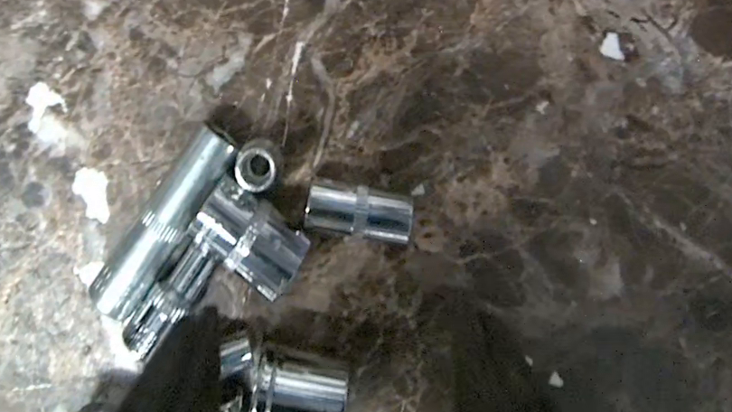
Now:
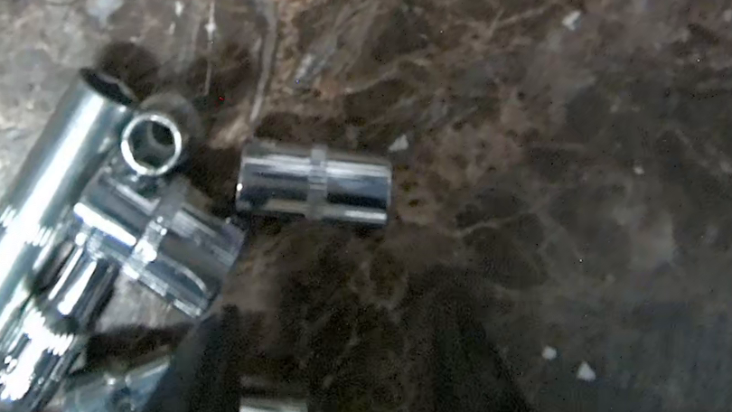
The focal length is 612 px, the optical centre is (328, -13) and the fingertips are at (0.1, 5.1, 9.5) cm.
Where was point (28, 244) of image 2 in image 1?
[160, 240]
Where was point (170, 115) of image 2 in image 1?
[267, 151]
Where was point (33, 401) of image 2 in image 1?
[151, 361]
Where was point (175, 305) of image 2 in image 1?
[258, 289]
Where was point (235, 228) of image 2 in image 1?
[303, 237]
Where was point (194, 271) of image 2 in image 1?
[274, 265]
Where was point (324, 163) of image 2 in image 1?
[366, 197]
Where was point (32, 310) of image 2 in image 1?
[157, 290]
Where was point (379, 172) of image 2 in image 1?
[405, 206]
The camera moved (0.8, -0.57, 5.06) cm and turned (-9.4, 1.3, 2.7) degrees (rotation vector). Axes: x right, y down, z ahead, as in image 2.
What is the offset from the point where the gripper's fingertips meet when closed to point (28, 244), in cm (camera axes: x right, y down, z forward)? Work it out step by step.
Same point in image 1: (160, 240)
Lens distortion: small
With the camera's turn undone = (160, 240) rotated by (9.4, -1.3, -2.7) degrees = (163, 138)
Parallax in x = 163 − 28 = 135 px
Pixels from centre = 163 − 328 = -165 px
Depth = (focal length × move right − pixels from centre × move ahead) ÷ parallax = (612 × 0.8 − (-165) × 5.06) ÷ 135 = (489.6 − (-834.9)) ÷ 135 = 1324.5 ÷ 135 = 9.8 cm
Right of the camera ≈ -4.8 cm
Down from the camera ≈ 3.8 cm
From the fingertips = (right, down, depth) − fingertips = (-4.8, 3.8, 9.8) − (0.1, 5.1, 9.5) = (-4.9, -1.3, 0.3) cm
Would closing now pinch that exact spot? maybe
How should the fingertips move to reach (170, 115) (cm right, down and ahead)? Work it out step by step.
Same point in image 1: (267, 151)
Lens distortion: small
With the camera's turn undone = (267, 151) rotated by (9.4, -1.3, -2.7) degrees = (260, 50)
Parallax in x = 260 − 170 = 90 px
Pixels from centre = 260 − 328 = -68 px
Depth = (focal length × move right − pixels from centre × move ahead) ÷ parallax = (612 × 0.8 − (-68) × 5.06) ÷ 90 = (489.6 − (-344.08)) ÷ 90 = 833.68 ÷ 90 = 9.3 cm
Right of the camera = (x − centre x) × depth ÷ focal length = (170 − 328) × 9.3 ÷ 612 = -2.4 cm
Down from the camera = (y − centre y) × depth ÷ focal length = (115 − (-13)) × 9.3 ÷ 612 = 1.9 cm
From the fingertips = (right, down, depth) − fingertips = (-2.4, 1.9, 9.3) − (0.1, 5.1, 9.5) = (-2.5, -3.2, -0.2) cm
Would closing now pinch that exact spot? no
